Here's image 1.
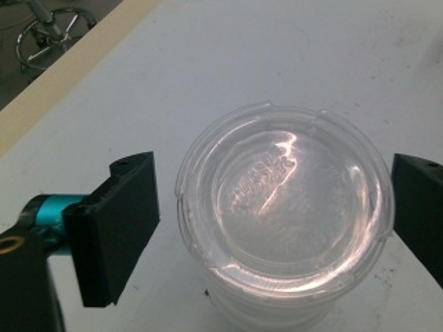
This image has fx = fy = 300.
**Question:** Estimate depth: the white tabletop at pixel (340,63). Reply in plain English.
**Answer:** Maybe 0.318 m.

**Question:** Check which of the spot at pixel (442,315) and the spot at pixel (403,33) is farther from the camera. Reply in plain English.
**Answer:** It's the spot at pixel (403,33).

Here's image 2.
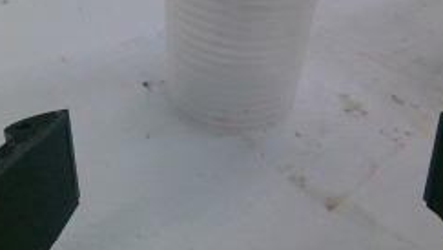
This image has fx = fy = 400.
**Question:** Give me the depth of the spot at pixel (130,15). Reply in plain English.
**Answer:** 0.292 m, roughly.

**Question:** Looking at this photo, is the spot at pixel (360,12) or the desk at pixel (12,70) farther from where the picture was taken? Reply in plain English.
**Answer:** I'd go with the spot at pixel (360,12).

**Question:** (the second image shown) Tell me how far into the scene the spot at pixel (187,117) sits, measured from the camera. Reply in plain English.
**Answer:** That's 0.205 m.

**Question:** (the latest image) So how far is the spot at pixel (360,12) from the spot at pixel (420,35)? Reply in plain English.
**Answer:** Approximately 0.052 m.

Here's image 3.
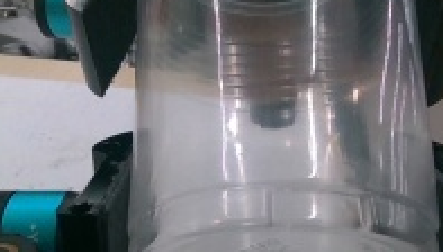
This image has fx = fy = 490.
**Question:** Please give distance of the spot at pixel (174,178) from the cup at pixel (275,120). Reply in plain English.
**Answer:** Around 0.018 m.

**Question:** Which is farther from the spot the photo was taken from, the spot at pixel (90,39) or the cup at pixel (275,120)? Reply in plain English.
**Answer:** The spot at pixel (90,39) lies farther out.

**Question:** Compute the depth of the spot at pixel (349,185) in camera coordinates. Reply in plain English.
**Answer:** About 0.072 m.

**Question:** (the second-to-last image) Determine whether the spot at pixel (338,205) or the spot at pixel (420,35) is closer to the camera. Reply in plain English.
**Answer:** That's the spot at pixel (338,205).

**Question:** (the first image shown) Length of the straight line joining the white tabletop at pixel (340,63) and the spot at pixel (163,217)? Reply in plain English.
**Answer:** Close to 0.244 m.

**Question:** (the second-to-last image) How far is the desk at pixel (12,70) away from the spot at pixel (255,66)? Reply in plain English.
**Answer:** 0.147 m

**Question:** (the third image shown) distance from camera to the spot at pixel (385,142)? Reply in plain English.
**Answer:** I'd estimate 0.077 m.

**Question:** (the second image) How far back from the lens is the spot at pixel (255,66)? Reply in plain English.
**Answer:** The depth is 0.177 m.

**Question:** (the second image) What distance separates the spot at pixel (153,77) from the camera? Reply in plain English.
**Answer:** Somewhere near 0.232 m.

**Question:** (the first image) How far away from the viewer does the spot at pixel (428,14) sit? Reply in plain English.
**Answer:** Around 0.335 m.

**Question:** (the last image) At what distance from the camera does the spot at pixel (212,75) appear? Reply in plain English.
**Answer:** It's roughly 0.080 m from the lens.

